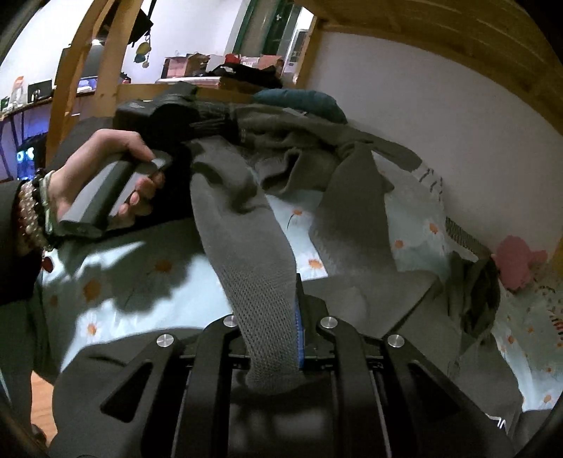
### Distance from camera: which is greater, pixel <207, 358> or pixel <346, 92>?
Pixel <346, 92>, it's more distant.

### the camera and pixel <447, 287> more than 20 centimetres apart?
yes

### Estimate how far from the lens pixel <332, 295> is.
Its depth is about 23 centimetres.

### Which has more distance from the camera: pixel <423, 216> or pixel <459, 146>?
Farther: pixel <459, 146>

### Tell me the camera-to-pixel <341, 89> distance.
Looks like 105 centimetres.

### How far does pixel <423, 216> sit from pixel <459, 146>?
I get 76 centimetres.

